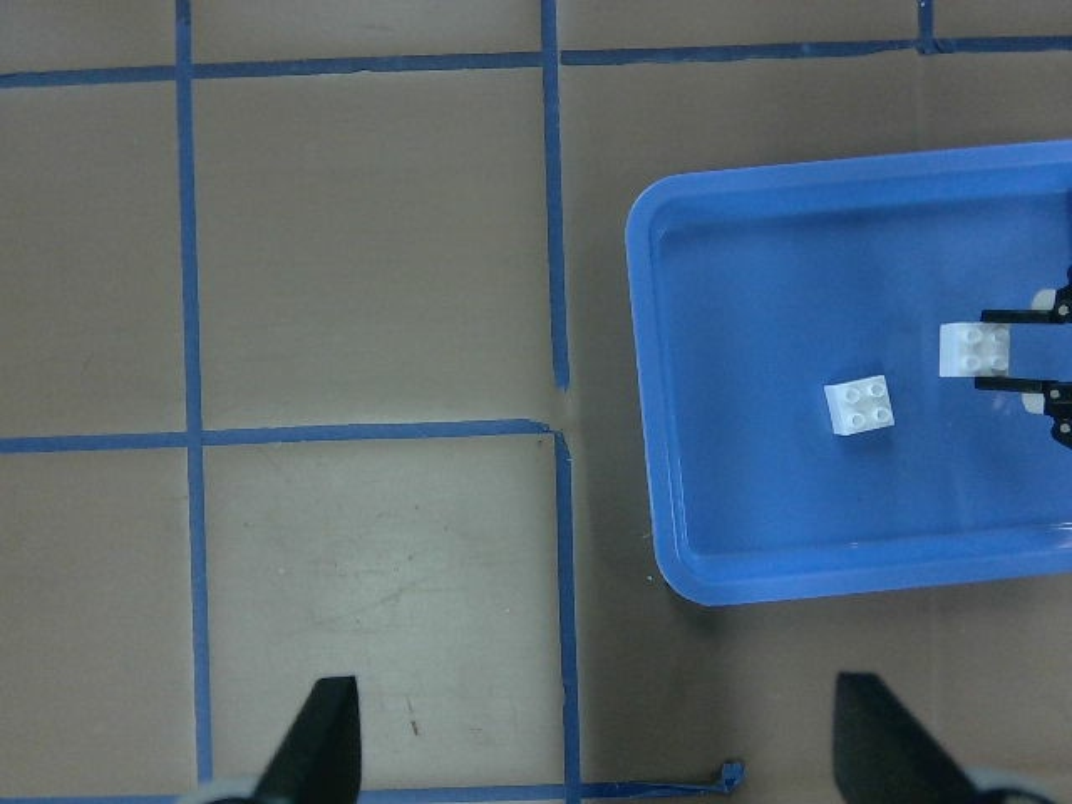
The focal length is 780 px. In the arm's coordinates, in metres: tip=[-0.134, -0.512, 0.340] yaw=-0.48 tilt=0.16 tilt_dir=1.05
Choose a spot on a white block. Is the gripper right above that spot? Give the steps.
White block: pixel (861, 406)
Spot straight below the gripper: (561, 516)
Gap right in the image ≈ 0.190 m
Gap up in the image ≈ 0.068 m
Image right, in the arm's axes = (cos(yaw), sin(yaw)) = (cos(-0.48), sin(-0.48)) = (0.887, -0.462)
Image up, in the arm's axes = (-sin(yaw), cos(yaw)) = (0.462, 0.887)
Move = gap right × image right + gap up × image up = 0.190 × (0.887, -0.462) + 0.068 × (0.462, 0.887) = (0.200, -0.027) m
New position = tip + move = (-0.134, -0.512) + (0.200, -0.027) = (0.066, -0.539) m
Distance to move = √(0.200² + (-0.027)²) = 0.202 m
Lined up (within 0.02 m)? 0.202 ≥ 0.02, so no
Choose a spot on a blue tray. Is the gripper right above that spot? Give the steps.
Blue tray: pixel (788, 280)
Spot straight below the gripper: (561, 516)
Gap right in the image ≈ 0.151 m
Gap up in the image ≈ 0.152 m
Image right, in the arm's axes = (cos(yaw), sin(yaw)) = (cos(-0.48), sin(-0.48)) = (0.887, -0.462)
Image up, in the arm's axes = (-sin(yaw), cos(yaw)) = (0.462, 0.887)
Move = gap right × image right + gap up × image up = 0.151 × (0.887, -0.462) + 0.152 × (0.462, 0.887) = (0.204, 0.065) m
New position = tip + move = (-0.134, -0.512) + (0.204, 0.065) = (0.070, -0.447) m
Distance to move = √(0.204² + 0.065²) = 0.214 m
Lined up (within 0.02 m)? 0.214 ≥ 0.02, so no
